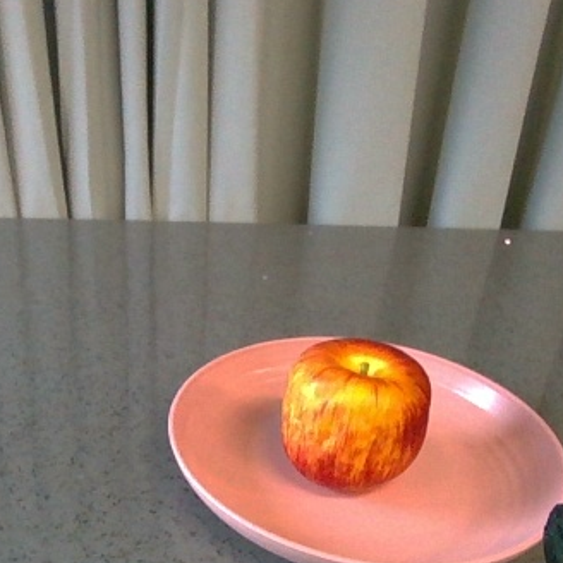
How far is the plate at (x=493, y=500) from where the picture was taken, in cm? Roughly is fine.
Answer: 33 cm.
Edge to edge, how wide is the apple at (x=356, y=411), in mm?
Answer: 66 mm.
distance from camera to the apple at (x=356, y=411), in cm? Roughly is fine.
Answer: 30 cm.
